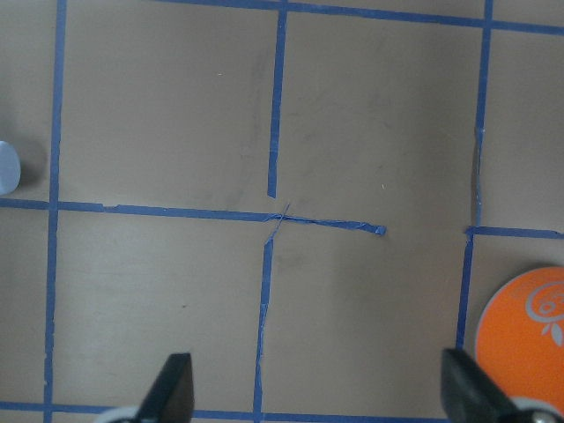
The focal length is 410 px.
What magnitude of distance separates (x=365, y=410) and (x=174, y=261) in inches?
11.15

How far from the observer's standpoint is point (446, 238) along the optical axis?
47.6 cm

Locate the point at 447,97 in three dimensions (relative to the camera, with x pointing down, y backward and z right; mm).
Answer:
(-132, -468, 188)

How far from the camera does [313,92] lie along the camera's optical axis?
460 millimetres

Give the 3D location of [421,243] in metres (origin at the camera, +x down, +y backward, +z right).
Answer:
(0.036, -0.475, 0.161)

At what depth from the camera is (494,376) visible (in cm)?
43.2

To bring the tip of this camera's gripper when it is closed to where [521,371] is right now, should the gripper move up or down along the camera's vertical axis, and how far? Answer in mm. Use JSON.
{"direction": "down", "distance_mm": 94}

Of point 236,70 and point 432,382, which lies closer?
point 236,70

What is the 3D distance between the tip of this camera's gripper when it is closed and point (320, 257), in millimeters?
311

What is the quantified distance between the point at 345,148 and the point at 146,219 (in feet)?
0.782

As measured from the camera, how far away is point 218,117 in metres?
0.457

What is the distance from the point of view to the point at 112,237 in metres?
0.458

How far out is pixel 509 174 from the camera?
47.6cm

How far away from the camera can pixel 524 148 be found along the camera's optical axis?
0.475 m

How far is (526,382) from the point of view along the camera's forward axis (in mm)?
380

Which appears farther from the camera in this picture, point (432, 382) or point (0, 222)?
point (432, 382)

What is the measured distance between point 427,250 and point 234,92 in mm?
286

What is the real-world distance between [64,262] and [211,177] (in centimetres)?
19.0

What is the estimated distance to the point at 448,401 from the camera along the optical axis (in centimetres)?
14.0

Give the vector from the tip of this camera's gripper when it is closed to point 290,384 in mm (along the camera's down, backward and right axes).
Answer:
(142, -316, -4)

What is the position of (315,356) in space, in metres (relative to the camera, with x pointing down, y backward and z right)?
(0.167, -0.476, 0.037)

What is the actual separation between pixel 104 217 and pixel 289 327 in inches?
9.58

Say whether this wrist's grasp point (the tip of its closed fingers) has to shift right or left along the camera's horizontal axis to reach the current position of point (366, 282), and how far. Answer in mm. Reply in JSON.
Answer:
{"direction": "right", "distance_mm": 84}

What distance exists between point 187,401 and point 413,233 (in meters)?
0.385
